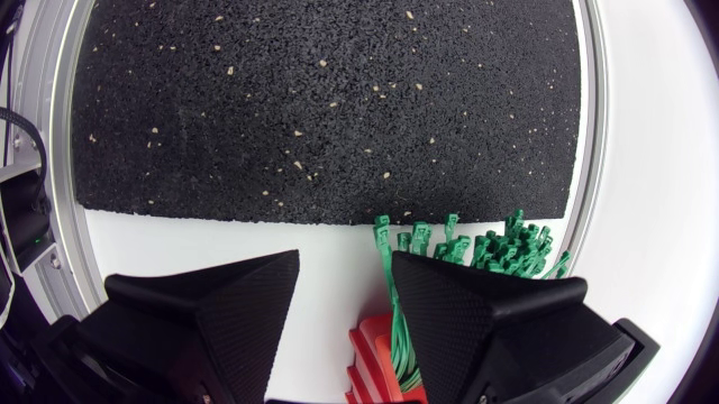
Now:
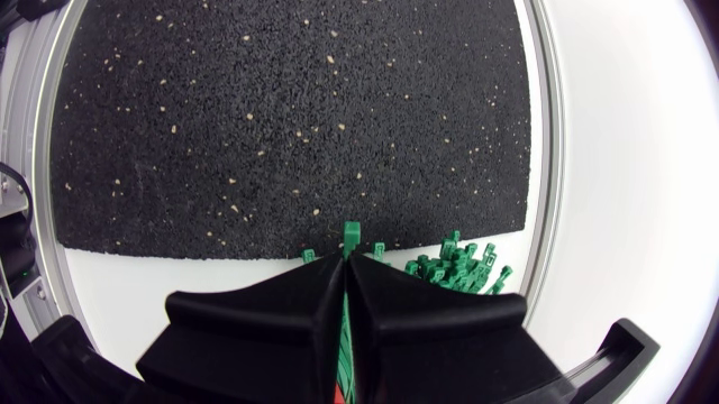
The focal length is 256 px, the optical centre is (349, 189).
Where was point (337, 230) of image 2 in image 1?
[405, 197]
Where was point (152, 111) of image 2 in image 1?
[203, 50]
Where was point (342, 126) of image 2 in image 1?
[419, 86]
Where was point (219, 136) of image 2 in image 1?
[286, 81]
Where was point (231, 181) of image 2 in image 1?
[297, 133]
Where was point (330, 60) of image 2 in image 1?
[410, 15]
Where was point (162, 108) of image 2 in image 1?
[216, 47]
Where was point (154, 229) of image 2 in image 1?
[197, 186]
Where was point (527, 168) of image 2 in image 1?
[573, 157]
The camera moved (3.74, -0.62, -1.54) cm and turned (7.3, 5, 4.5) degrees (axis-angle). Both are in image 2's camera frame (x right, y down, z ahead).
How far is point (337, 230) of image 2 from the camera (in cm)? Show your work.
Match in image 1: (405, 197)
Lens distortion: small
Without the rotation = (405, 197) rotated by (-7.3, -5, -4.5) degrees = (384, 226)
Disparity in x = 384 - 337 = 47 px
Pixels from centre = 384 - 349 = 35 px
Depth = (focal length * move right - pixels from centre * move ahead) / disparity = (256 * 3.74 - 35 * (-1.54)) / 47 = (957.44 - (-53.9)) / 47 = 1011.34 / 47 = 21.5 cm
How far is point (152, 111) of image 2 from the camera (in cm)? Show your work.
Match in image 1: (203, 50)
Lens distortion: too large to triangulate
Depth ~ 14.3 cm
